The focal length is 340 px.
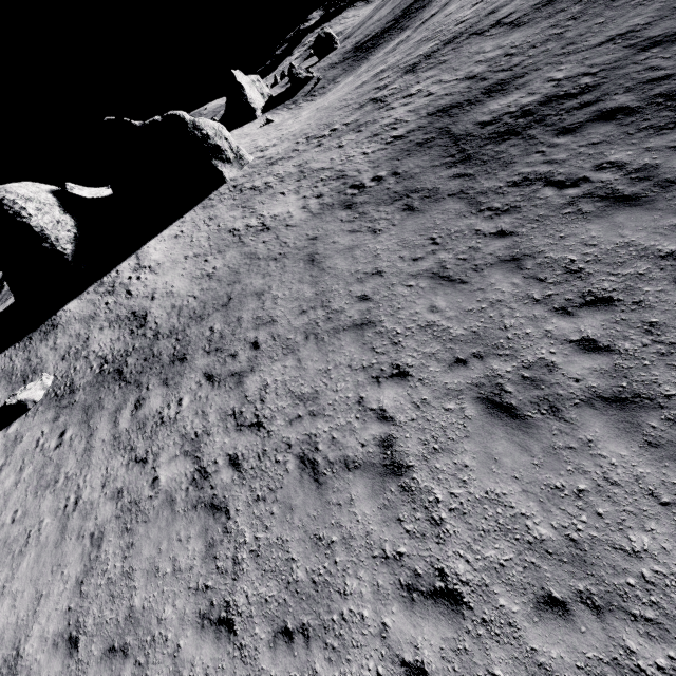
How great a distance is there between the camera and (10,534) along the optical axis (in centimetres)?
1062

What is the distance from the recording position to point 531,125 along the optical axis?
1146 cm

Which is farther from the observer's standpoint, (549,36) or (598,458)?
(549,36)

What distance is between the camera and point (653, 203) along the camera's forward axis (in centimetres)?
720

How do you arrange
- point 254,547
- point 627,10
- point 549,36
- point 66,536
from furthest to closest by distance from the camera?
1. point 549,36
2. point 627,10
3. point 66,536
4. point 254,547

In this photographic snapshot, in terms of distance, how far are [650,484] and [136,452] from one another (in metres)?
12.4

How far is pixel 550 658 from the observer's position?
13.2 feet

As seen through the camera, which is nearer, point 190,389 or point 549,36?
point 190,389

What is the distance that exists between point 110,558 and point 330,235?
489 inches

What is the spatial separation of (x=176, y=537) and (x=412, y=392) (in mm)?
6441

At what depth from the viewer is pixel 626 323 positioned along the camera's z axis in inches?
235

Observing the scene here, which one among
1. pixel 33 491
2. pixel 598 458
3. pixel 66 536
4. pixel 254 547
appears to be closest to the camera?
pixel 598 458

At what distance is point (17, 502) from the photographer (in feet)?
37.9

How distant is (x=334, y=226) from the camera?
1427cm

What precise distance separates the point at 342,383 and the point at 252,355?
406 cm

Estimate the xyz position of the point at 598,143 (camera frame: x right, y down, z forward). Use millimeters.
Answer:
(7107, -5320, 9227)

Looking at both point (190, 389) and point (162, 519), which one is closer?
point (162, 519)

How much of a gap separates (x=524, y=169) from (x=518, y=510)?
31.7ft

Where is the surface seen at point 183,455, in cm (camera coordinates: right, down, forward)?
(-442, 336, 966)

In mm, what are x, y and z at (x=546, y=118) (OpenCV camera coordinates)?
(6929, -7280, 11227)

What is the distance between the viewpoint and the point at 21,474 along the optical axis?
12492 millimetres

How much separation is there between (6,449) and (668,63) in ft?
87.1

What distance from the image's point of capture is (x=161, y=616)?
6.82 meters
